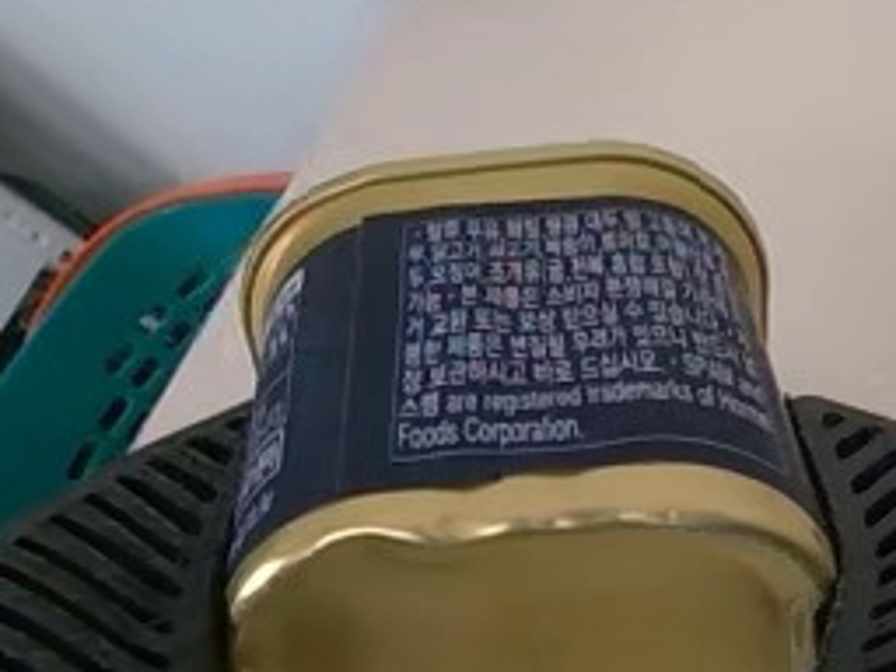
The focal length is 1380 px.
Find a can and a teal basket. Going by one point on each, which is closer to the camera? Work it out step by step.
Can: at (530, 554), depth ≈ 9.3 cm
Teal basket: at (64, 407), depth ≈ 78.3 cm
Depths: 9.3 < 78.3
Closer: can
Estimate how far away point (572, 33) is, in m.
0.523
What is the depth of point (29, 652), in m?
0.089
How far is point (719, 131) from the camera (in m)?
0.433
